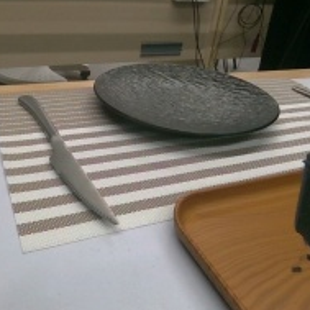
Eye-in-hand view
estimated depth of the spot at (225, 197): 27.4 centimeters
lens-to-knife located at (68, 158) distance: 29.6 centimeters
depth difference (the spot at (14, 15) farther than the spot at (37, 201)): 102.2 centimeters
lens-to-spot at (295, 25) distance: 150.2 centimeters
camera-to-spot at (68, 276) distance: 19.7 centimeters
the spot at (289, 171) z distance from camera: 33.3 centimeters
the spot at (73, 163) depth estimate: 29.0 centimeters
